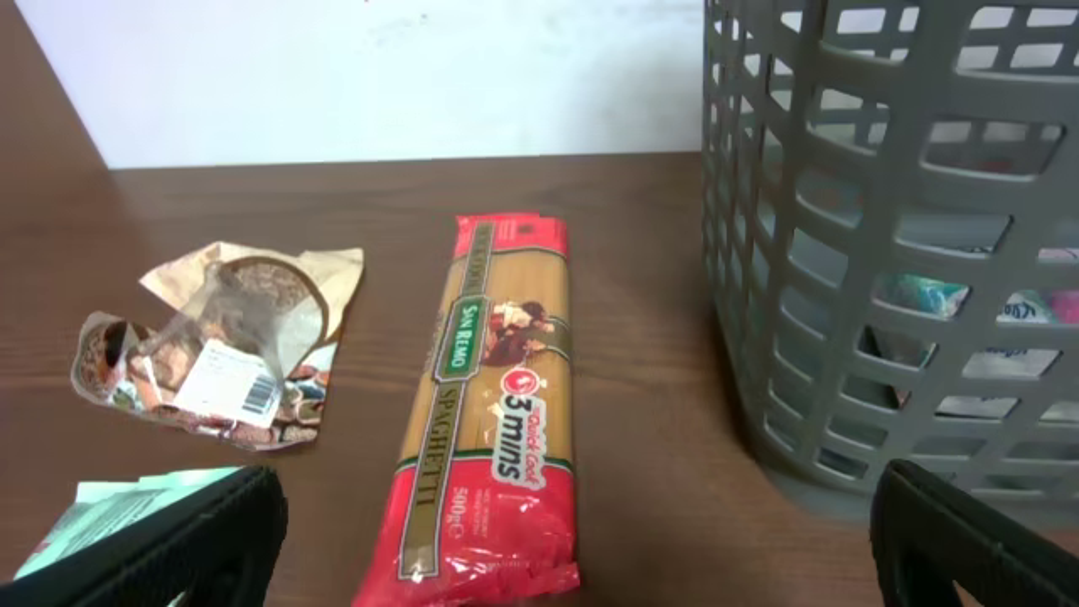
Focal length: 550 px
Query: Is the white label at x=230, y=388 too wide for the fingers, given they open to 10 centimetres?
Result: no
Query: Pick the white label as your reference: is the spaghetti packet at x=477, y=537 to the left or to the right in the frame?
Result: right
Query: Looking from the spaghetti packet in the image, is the white label up or down?
Result: up
